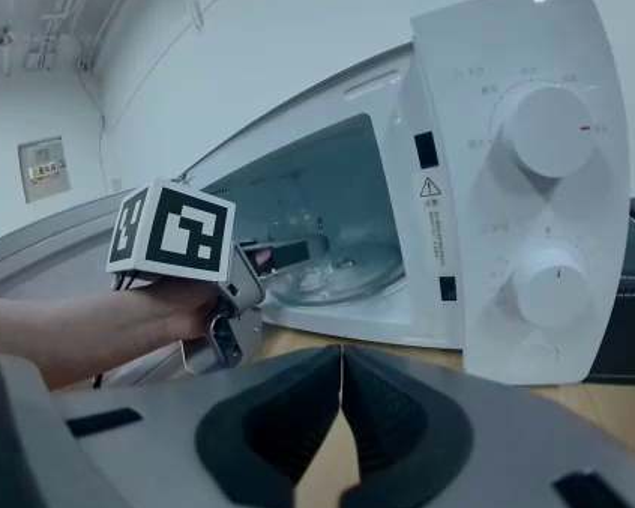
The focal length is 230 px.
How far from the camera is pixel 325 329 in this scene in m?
0.264

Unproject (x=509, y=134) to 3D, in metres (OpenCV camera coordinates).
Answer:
(0.080, -0.049, 0.068)

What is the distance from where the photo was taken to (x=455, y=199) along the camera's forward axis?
0.104 metres

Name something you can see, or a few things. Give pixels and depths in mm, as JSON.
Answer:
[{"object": "control panel", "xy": [533, 197], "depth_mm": 77}]

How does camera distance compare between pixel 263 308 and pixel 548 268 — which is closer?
pixel 548 268

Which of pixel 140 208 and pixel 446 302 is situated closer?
pixel 140 208

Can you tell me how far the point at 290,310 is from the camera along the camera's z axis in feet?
0.954

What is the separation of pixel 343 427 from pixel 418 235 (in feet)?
0.553

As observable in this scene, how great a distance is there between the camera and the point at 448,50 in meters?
0.071

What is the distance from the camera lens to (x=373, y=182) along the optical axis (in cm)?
41.2

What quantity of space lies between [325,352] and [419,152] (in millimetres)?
131

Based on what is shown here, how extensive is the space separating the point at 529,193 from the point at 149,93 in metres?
2.170

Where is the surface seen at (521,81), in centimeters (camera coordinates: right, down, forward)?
(8.7, -7.3, 5.9)

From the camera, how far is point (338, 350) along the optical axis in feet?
0.342

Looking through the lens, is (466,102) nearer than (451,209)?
Yes

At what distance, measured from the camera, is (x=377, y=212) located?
0.434 m

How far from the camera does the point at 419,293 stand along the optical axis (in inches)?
6.89

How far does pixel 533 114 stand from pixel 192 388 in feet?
0.530
